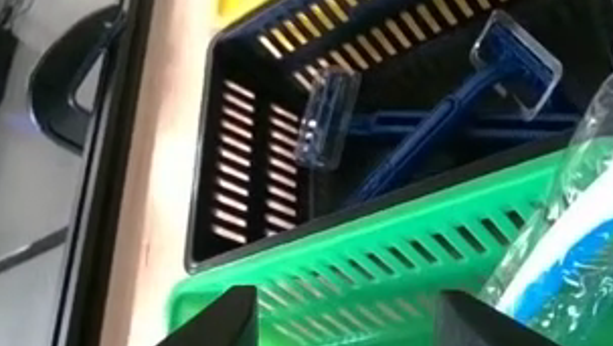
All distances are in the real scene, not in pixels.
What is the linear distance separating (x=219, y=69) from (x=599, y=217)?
7.25 inches

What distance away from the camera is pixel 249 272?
0.673ft

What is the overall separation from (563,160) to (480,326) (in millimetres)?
67

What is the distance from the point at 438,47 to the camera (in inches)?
10.72

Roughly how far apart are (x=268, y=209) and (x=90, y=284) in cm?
14.7

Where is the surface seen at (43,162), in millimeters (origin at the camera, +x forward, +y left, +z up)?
(2721, 1100, 40)

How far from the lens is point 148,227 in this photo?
14.19 inches

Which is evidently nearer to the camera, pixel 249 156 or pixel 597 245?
pixel 597 245

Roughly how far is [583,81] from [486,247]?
7.8 cm

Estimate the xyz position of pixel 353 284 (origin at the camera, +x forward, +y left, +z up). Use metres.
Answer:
(0.203, -0.014, -0.035)

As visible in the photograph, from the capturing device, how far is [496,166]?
0.543 feet

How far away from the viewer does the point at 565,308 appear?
141 millimetres

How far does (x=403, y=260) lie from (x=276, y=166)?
0.337 feet

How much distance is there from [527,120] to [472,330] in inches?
5.71

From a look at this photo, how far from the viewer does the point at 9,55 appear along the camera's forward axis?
365.8 centimetres

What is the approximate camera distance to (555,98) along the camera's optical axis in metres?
0.216

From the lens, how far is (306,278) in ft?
0.669

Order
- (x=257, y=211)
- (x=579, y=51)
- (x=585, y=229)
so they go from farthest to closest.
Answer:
(x=257, y=211), (x=579, y=51), (x=585, y=229)

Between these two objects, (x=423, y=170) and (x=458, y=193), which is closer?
(x=458, y=193)

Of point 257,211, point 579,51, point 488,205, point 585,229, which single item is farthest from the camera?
point 257,211

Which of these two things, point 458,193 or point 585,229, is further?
point 458,193

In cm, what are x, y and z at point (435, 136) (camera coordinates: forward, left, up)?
(23.4, -4.5, 1.2)

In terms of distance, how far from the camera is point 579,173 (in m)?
0.137
